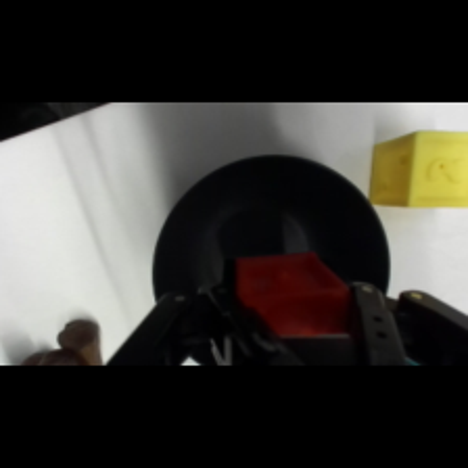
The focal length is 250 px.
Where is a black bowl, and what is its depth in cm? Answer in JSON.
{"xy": [266, 205], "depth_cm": 23.8}
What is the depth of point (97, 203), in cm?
23.7
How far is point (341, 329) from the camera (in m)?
0.114
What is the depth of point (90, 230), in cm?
24.1
